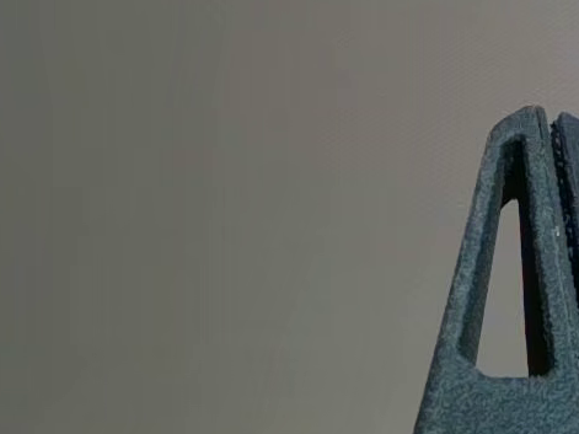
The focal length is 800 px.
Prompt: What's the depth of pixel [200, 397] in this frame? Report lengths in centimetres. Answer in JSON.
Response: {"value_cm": 62.4}

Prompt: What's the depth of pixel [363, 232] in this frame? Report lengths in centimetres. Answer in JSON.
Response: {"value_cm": 51.2}

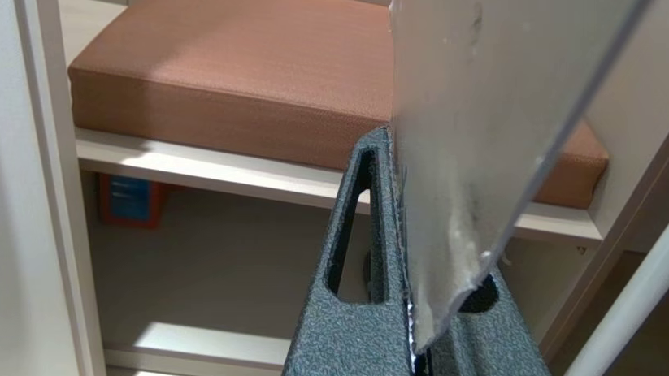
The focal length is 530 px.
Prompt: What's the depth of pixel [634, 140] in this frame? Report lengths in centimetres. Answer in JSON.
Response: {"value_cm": 63.5}

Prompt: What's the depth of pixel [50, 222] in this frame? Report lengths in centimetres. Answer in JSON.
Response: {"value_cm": 55.8}

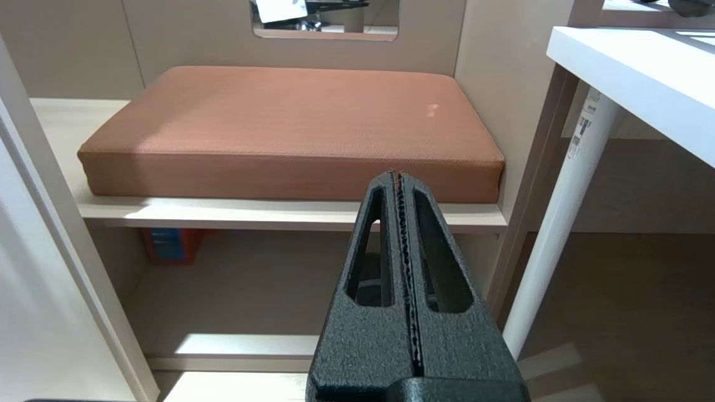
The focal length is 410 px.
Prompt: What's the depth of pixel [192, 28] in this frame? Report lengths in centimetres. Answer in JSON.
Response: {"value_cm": 94.2}

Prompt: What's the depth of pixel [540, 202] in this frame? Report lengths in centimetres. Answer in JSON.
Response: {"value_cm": 62.0}

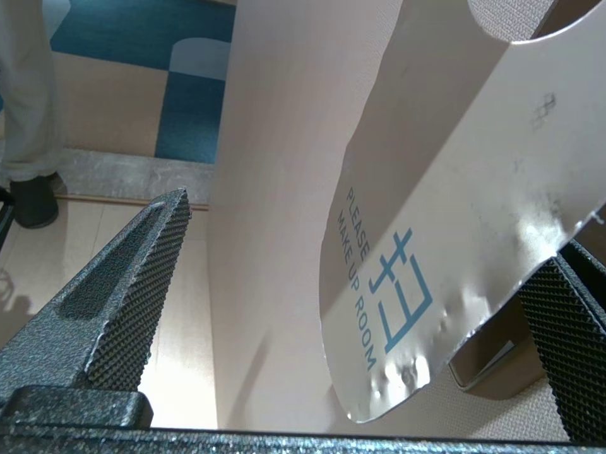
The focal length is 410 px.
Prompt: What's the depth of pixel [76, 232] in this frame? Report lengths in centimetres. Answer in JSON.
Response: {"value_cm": 115.5}

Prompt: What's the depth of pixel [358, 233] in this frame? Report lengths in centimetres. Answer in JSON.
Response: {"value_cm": 13.0}

